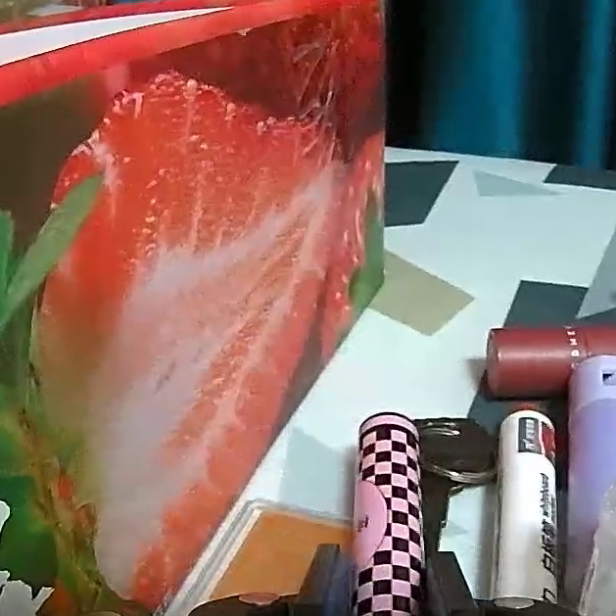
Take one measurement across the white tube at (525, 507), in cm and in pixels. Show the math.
Real size: about 1.6 cm
Opposite edges: (497, 507), (556, 508)
Size in the image = sqrt((556 - 497)^2 + (508 - 507)^2) = 59 px
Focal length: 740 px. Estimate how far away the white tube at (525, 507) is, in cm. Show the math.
Depth = focal length * real size / size in the image = 740 * 1.6 / 59 = 20.1 cm
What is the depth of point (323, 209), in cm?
24.6
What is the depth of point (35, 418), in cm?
12.1
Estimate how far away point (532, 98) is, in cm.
58.7
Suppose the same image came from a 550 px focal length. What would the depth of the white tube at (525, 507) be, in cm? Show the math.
Depth = focal length * real size / size in the image = 550 * 1.6 / 59 = 14.9 cm
